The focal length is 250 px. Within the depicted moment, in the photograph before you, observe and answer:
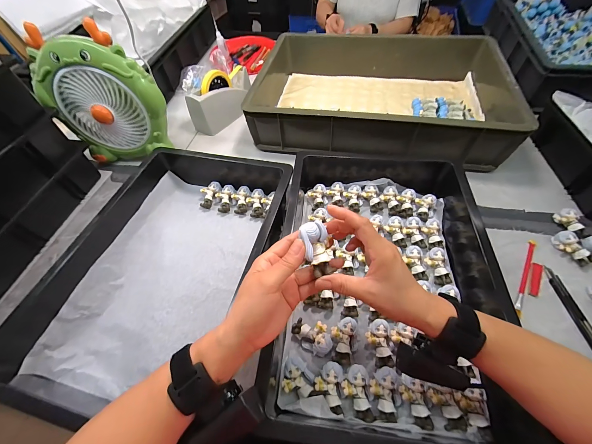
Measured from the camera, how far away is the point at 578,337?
370 mm

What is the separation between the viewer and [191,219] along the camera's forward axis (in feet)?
1.716

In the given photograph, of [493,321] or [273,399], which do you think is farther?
[273,399]

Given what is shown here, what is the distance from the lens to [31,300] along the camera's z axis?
37.2 centimetres

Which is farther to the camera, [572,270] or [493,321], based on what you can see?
[572,270]

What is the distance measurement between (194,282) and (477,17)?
1.948 meters

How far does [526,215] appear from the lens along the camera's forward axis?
19.93 inches

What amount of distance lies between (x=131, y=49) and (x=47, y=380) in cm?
97.5

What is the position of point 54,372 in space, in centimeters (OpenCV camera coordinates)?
(-36.0, 22.4, 37.6)

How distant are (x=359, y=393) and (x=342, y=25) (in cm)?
107.3

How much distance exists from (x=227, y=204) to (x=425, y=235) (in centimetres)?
39.6

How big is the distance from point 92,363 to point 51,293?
0.126 metres

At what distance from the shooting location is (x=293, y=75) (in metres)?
0.825

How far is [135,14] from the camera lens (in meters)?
0.825

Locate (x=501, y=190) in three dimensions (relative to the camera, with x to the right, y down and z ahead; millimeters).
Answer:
(450, -68, 551)

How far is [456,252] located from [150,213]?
597 mm

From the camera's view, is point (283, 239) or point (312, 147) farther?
point (312, 147)

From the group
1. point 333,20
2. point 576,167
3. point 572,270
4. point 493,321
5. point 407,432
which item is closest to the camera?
point 493,321

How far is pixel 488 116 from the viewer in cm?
61.7

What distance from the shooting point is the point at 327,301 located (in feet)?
1.354

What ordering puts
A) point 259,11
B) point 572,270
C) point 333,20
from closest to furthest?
point 572,270, point 333,20, point 259,11

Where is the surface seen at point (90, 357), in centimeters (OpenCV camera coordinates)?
(-32.0, 21.0, 39.1)

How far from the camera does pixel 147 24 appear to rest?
2.627 ft
